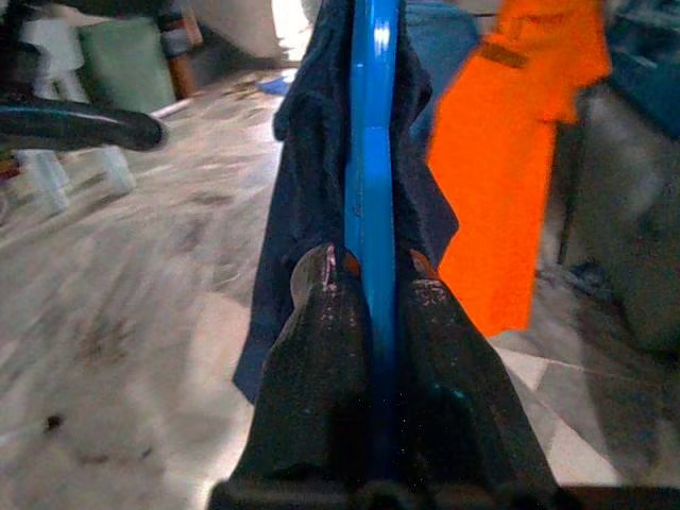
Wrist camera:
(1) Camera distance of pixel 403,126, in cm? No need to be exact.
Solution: 11 centimeters
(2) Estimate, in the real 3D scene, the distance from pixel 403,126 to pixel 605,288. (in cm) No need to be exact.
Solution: 115 centimeters
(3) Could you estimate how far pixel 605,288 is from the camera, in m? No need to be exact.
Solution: 1.05 meters
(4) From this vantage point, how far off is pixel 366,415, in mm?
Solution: 60 millimeters
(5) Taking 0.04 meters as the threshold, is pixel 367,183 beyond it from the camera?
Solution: Yes
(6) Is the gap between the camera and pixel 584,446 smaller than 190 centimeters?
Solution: Yes
